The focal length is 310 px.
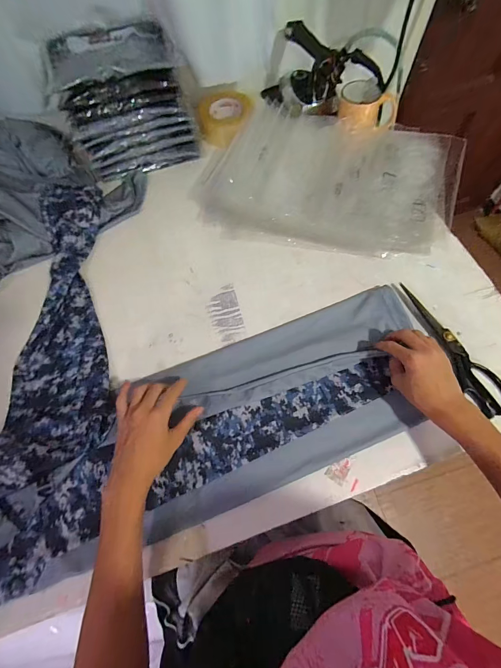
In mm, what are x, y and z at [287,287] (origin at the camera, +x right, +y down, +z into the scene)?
(68, -84, 569)

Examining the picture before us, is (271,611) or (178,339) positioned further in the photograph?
(178,339)

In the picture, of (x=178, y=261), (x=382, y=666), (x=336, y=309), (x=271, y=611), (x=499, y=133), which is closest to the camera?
(x=382, y=666)

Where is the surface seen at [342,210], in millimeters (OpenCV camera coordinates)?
(173, -234, 592)

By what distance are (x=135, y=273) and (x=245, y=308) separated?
23.0cm

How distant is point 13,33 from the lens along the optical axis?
21.21 inches

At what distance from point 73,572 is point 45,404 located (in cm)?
24.2

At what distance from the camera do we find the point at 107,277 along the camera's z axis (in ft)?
1.962

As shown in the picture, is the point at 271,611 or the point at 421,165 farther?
the point at 421,165

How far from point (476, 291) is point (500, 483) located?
0.321m

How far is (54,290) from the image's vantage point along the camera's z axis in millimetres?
570

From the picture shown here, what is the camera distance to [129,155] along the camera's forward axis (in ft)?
2.158

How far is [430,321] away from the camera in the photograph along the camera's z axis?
0.515m

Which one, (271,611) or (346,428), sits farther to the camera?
(346,428)

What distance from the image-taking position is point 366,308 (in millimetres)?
529

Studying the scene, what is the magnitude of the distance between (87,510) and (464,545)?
1303 mm

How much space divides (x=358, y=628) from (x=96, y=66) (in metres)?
0.842

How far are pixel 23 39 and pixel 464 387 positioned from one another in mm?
956

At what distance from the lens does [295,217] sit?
595 mm

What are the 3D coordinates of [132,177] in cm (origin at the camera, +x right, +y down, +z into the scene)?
(-25.9, -34.4, 68.8)

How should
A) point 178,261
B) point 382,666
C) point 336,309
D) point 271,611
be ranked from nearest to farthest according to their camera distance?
1. point 382,666
2. point 271,611
3. point 336,309
4. point 178,261

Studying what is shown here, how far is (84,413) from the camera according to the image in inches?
19.09

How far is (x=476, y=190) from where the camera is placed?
1616 millimetres
